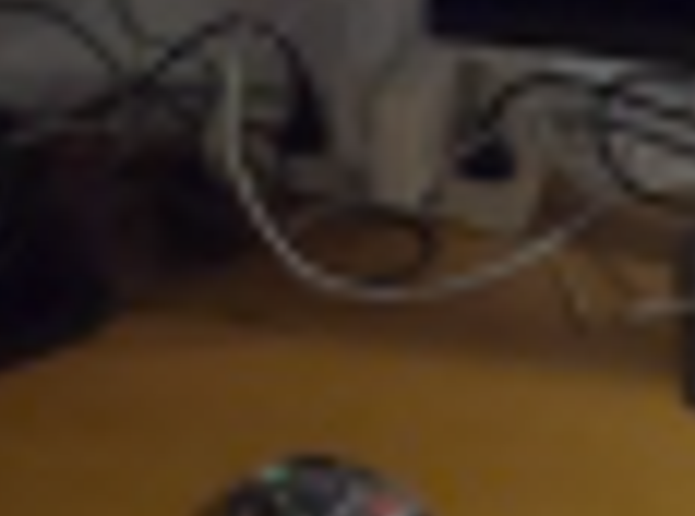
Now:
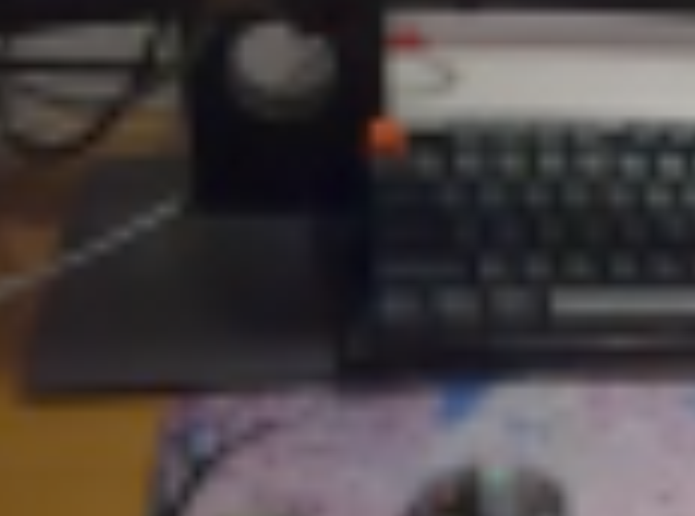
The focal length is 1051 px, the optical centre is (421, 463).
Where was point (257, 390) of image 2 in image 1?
out of view
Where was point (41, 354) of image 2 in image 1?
out of view
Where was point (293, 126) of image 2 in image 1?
out of view
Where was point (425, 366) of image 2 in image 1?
out of view
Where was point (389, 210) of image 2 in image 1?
out of view
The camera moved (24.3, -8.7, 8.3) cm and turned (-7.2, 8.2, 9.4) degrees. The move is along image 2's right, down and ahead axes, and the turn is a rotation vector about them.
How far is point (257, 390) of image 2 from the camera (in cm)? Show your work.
In image 1: out of view, so can't triangulate
Depth ≈ 47.8 cm
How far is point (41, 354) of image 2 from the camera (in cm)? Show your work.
In image 1: out of view, so can't triangulate
Depth ≈ 48.3 cm
